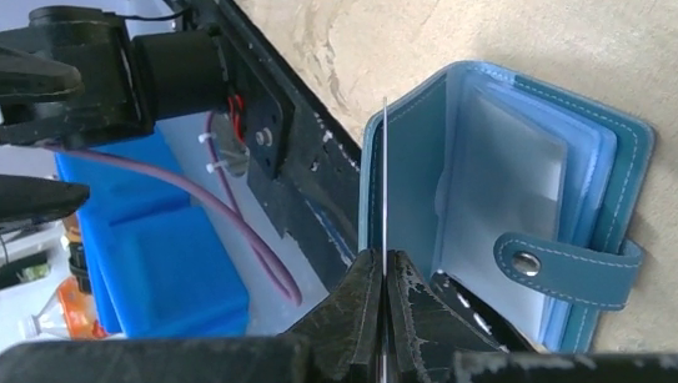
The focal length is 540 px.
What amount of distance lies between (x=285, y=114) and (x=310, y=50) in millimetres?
50

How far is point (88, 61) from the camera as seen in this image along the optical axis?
34.5 cm

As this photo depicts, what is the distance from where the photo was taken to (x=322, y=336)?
84mm

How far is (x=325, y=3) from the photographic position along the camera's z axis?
30.3 centimetres

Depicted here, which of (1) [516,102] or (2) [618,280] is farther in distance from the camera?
(1) [516,102]

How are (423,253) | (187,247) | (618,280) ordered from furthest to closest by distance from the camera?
1. (187,247)
2. (423,253)
3. (618,280)

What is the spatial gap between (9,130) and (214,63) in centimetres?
13.6

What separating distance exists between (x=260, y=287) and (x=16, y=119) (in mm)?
246

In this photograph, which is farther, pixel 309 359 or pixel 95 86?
pixel 95 86

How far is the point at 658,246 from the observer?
0.168m

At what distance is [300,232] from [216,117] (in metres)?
0.156

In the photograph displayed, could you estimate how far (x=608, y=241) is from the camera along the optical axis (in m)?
0.175

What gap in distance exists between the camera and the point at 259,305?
523mm

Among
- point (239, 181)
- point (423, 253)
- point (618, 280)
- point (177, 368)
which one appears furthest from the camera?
point (239, 181)

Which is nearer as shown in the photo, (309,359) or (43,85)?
(309,359)

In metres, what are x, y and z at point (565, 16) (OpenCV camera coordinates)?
(0.077, -0.059, 0.174)

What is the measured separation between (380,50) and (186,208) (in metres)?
0.384

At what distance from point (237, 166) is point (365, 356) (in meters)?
0.410

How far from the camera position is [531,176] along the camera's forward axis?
0.616 feet

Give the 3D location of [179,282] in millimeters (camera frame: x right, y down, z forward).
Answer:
(-149, 85, 530)

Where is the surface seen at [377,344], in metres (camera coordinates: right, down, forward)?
(0.006, 0.023, 0.081)

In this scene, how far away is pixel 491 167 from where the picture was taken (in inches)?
7.97

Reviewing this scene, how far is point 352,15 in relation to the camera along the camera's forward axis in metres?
0.281
